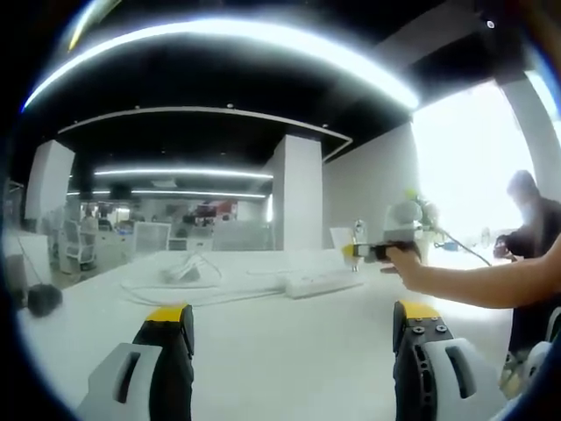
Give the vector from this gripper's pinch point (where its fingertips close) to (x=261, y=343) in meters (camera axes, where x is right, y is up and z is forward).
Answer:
(-0.028, -0.092, 0.055)

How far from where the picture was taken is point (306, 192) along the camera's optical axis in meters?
3.14

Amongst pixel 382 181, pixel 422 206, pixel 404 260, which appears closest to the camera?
pixel 404 260

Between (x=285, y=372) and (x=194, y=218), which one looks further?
(x=194, y=218)

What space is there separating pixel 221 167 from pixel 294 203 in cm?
241.8

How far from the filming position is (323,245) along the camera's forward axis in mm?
3741

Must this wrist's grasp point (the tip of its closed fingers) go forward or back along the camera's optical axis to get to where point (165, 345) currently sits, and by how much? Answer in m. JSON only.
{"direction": "back", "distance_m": 0.070}

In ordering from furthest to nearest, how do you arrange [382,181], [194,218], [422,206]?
[194,218]
[382,181]
[422,206]

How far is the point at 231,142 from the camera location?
3.31 meters

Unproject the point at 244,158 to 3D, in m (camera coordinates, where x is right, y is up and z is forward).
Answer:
(-0.987, 1.406, 4.002)

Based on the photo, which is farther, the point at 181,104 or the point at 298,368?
the point at 181,104

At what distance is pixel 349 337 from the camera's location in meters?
0.19

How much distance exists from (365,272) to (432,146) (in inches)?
88.79

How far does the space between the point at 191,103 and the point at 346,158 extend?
3.04m

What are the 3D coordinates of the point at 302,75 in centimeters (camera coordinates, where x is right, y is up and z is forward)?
(17.7, 174.5, 175.0)

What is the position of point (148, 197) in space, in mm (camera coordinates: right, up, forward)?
(-3692, 586, 3870)

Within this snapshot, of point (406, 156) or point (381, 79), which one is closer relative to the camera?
point (381, 79)

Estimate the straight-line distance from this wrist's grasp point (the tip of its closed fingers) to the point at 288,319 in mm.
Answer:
153

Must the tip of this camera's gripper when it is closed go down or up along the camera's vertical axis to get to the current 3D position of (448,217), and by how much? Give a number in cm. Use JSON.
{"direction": "up", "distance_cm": 7.4}

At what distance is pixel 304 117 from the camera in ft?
8.61

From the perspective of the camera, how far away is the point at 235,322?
0.23 meters

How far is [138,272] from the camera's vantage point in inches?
15.25

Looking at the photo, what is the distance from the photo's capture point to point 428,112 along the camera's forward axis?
163.0cm

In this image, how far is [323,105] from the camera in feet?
7.54

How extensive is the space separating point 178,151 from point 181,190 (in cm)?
123.7

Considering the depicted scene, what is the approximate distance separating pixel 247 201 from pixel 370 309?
15.708 ft

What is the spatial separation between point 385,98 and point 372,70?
2.153ft
